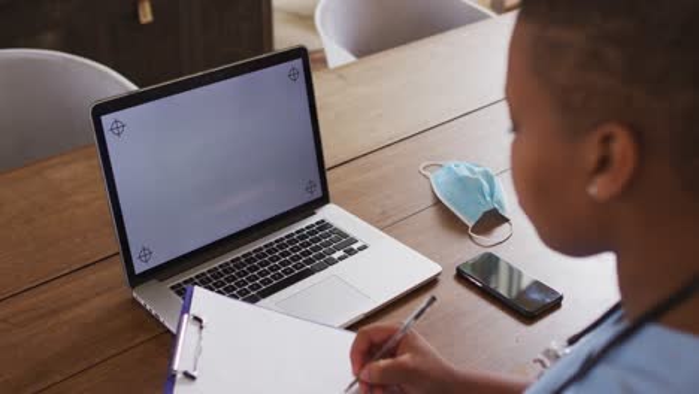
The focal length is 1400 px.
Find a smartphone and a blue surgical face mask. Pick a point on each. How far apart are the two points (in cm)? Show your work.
Smartphone: at (510, 285), depth ≈ 156.2 cm
Blue surgical face mask: at (468, 193), depth ≈ 170.5 cm
Difference across the image ≈ 10.9 cm
Depth difference = 170.5 − 156.2 = 14.3 cm
Distance = √(difference across the image² + depth difference²) = √(10.9² + 14.3²) = 18.0 cm
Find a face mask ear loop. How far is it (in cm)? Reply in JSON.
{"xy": [489, 239], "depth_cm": 164.6}
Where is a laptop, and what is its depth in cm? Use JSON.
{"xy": [241, 197], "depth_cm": 158.9}
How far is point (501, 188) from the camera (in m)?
1.726
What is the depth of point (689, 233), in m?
1.131
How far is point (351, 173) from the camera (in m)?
1.770
